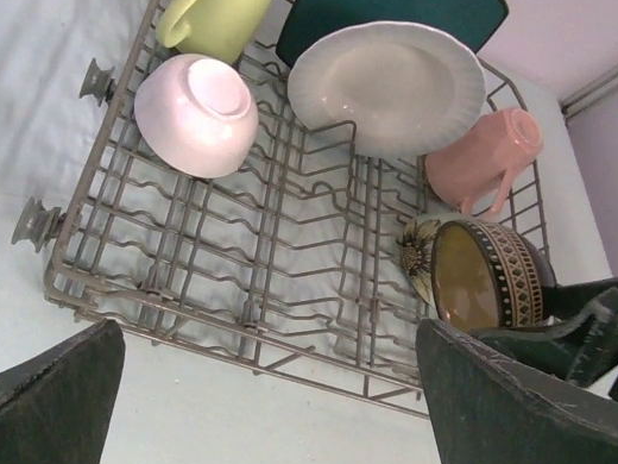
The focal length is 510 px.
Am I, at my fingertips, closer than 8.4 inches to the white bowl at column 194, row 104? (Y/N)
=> N
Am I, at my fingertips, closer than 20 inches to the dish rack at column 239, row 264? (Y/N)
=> Y
